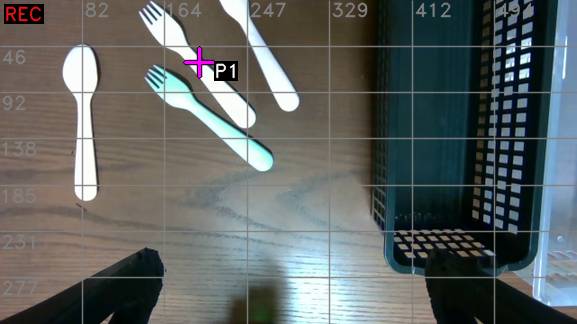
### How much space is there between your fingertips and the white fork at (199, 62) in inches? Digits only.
10.3

